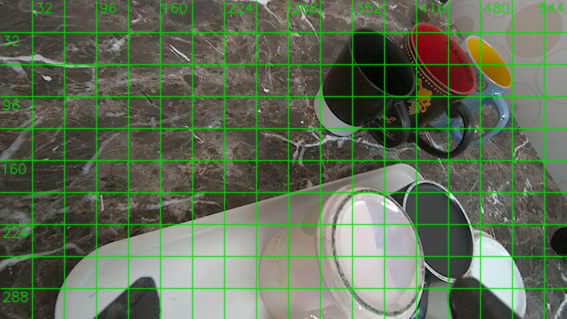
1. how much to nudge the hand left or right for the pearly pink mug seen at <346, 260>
Right by 2.5 centimeters
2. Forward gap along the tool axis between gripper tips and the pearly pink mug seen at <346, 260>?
Roughly 6.6 centimeters
